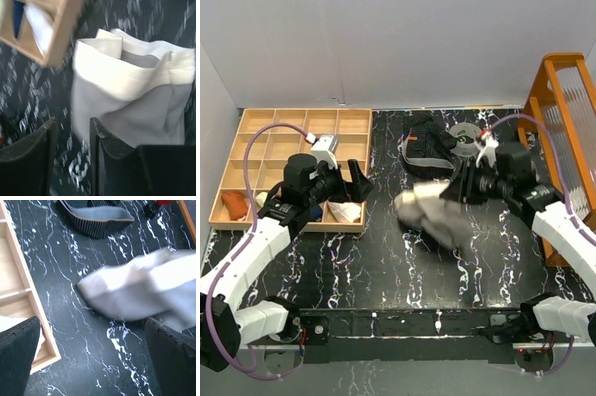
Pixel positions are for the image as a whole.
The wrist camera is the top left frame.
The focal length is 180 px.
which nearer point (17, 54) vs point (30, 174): point (30, 174)
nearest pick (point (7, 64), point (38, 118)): point (38, 118)
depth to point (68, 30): 0.37 m
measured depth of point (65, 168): 0.40 m
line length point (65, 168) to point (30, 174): 0.36 m
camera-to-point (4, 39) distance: 0.45 m
